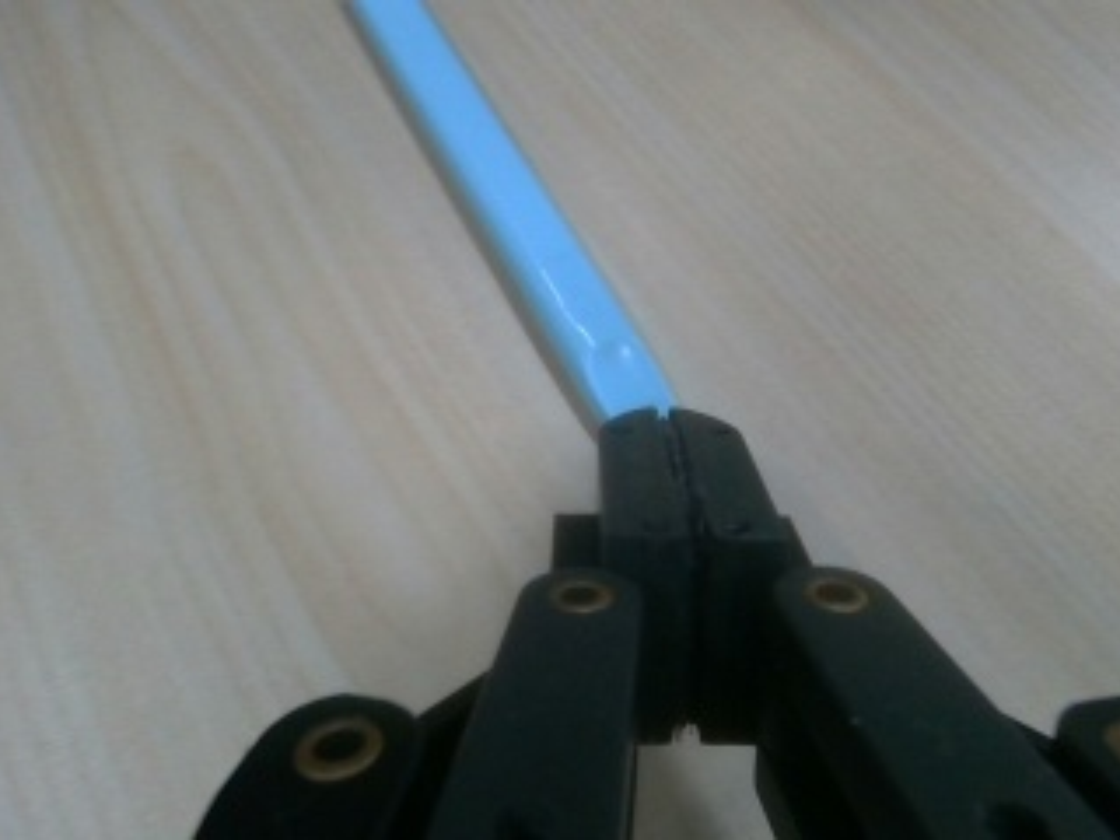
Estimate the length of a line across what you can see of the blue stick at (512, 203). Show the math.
True size ≈ 1.2 cm
Opposite edges: (481, 224), (540, 186)
Size in pixels = √((540 - 481)² + (224 - 186)²) = 70 px
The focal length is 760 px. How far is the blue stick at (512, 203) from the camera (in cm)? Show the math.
Depth = focal length · true size / size in pixels = 760 · 1.2 / 70 = 13.0 cm
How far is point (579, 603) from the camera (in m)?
0.07
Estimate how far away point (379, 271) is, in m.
0.13
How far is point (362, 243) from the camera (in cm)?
13.1
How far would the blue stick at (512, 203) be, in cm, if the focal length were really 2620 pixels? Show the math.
Depth = focal length · true size / size in pixels = 2620 · 1.2 / 70 = 44.9 cm
